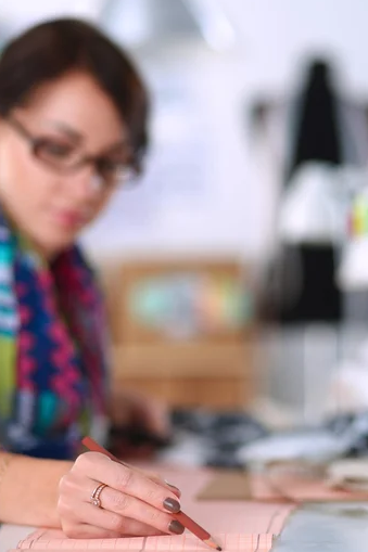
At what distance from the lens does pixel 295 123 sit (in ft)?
11.4

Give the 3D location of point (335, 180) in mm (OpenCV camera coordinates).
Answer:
(525, -330, 2727)

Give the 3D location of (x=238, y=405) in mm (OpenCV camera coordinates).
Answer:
(241, 574, 3501)

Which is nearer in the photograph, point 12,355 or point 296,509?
point 296,509

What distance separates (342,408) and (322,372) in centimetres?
205

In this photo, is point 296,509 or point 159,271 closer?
point 296,509

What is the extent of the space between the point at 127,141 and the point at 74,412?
44 cm

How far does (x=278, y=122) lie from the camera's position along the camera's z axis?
359 cm

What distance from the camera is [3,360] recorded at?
1.15 meters

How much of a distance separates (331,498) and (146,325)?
2.75 meters

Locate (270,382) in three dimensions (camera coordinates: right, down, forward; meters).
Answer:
(0.41, 0.50, 3.74)

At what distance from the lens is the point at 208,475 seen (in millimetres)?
1062

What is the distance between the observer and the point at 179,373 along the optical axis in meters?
3.48

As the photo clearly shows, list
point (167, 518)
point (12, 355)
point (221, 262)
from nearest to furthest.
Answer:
point (167, 518), point (12, 355), point (221, 262)

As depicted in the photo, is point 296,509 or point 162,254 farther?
point 162,254

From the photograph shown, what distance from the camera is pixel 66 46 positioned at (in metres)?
1.21

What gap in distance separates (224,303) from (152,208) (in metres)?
0.71

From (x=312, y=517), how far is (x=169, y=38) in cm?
204

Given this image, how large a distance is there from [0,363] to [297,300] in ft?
7.87

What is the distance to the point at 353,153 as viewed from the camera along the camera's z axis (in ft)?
11.4

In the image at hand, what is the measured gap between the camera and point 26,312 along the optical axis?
1.21m

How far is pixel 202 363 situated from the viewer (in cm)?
349

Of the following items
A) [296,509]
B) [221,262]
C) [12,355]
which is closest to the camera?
[296,509]
